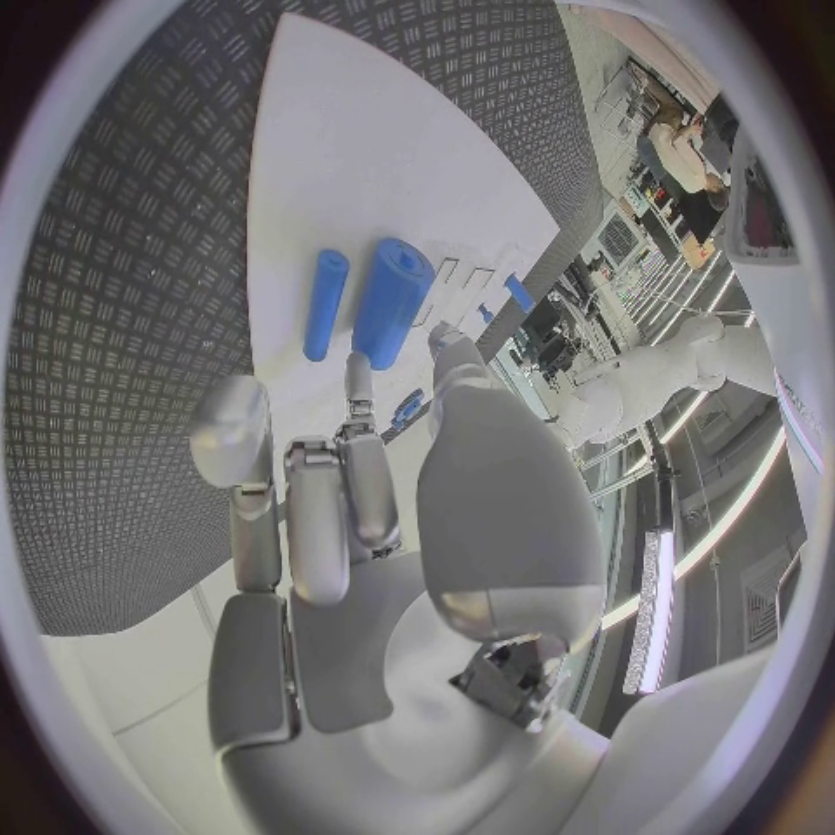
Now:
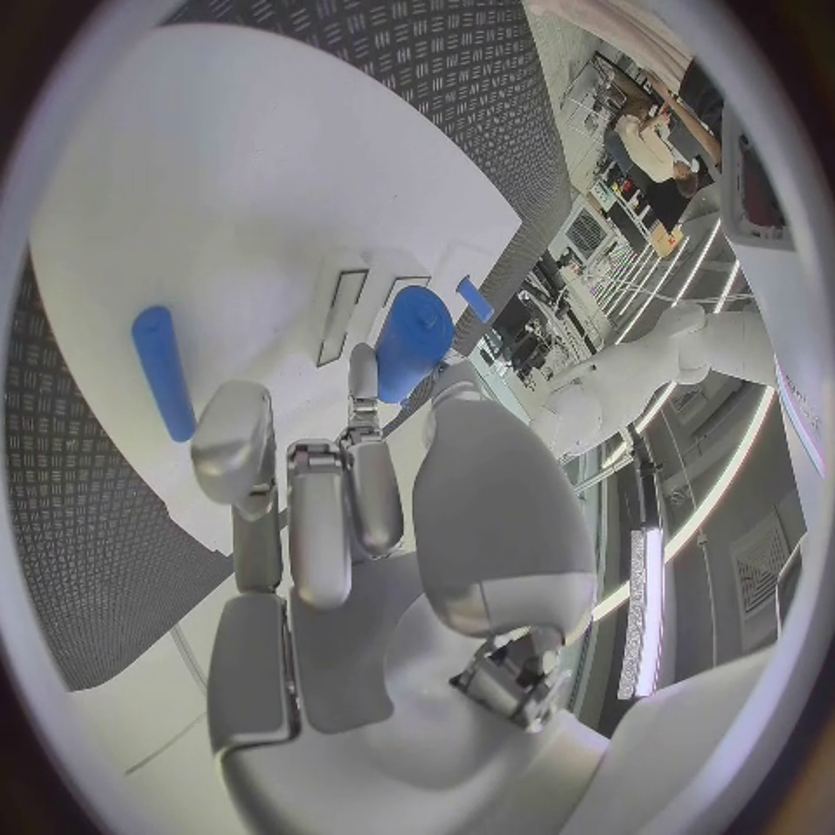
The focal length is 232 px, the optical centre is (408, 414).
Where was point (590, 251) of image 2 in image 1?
[621, 257]
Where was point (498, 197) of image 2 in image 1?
[543, 209]
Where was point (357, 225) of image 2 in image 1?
[453, 225]
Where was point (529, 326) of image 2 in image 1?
[558, 327]
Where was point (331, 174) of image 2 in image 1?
[447, 188]
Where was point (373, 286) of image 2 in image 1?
[458, 271]
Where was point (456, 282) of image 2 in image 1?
[505, 277]
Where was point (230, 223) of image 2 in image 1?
[387, 206]
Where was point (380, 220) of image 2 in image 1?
[466, 223]
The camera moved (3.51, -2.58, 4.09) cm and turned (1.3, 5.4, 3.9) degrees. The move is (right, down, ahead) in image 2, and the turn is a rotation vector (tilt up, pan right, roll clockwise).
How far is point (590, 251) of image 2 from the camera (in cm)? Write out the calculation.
Match in image 1: (621, 257)
Lens distortion: too large to triangulate
Estimated depth ≈ 174.3 cm
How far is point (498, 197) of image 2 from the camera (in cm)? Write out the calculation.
Match in image 1: (543, 209)
Lens distortion: too large to triangulate
Estimated depth ≈ 16.7 cm
